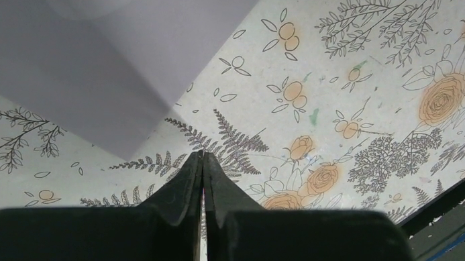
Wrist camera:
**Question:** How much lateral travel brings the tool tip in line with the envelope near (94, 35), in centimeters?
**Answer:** Close to 5.0 centimeters left.

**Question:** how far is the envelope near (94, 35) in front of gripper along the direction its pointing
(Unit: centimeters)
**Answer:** 3.5 centimeters.

